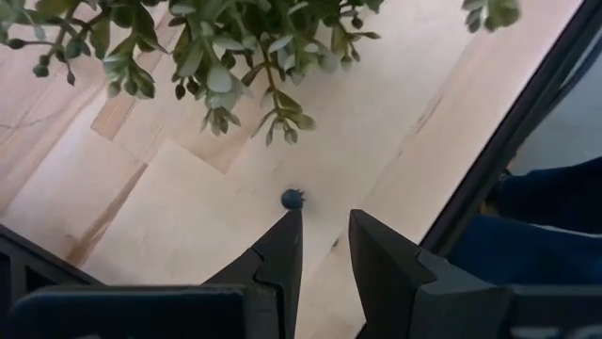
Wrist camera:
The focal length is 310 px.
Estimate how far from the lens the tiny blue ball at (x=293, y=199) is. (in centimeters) Estimated at 20.6 cm.
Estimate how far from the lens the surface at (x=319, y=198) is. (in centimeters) Estimated at 21.0 cm.
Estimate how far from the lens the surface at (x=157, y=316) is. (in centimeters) Estimated at 3.5 cm.
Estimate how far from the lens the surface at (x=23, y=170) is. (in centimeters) Estimated at 19.1 cm.
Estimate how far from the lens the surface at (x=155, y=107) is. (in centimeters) Estimated at 19.7 cm.
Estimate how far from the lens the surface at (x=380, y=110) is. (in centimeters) Estimated at 21.0 cm.
